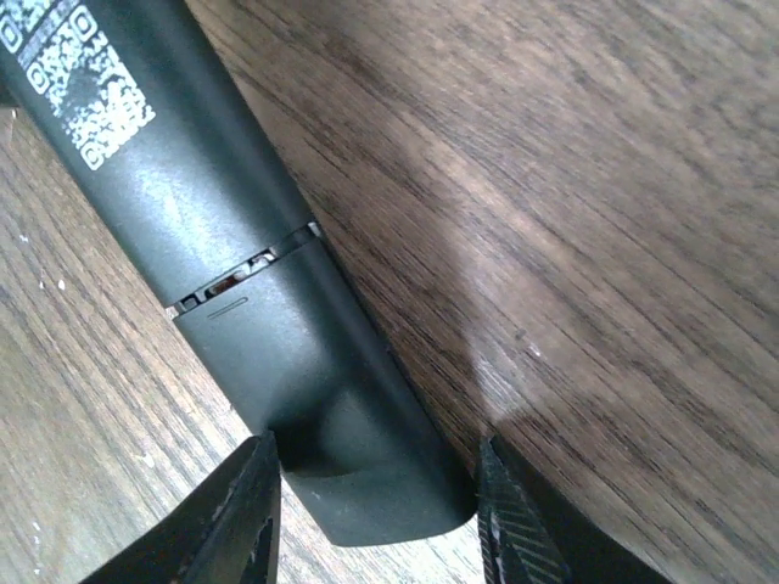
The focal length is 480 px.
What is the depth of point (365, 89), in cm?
9.6
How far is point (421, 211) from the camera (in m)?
0.095
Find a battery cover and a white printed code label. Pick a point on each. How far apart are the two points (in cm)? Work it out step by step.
Battery cover: at (304, 365), depth ≈ 8.4 cm
White printed code label: at (91, 73), depth ≈ 7.4 cm
Offset across the image ≈ 5.7 cm
Depth offset = 8.4 − 7.4 = 1.0 cm
Total distance = √(offset across the image² + depth offset²) = √(5.7² + 1.0²) = 5.8 cm
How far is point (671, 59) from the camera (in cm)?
7.0
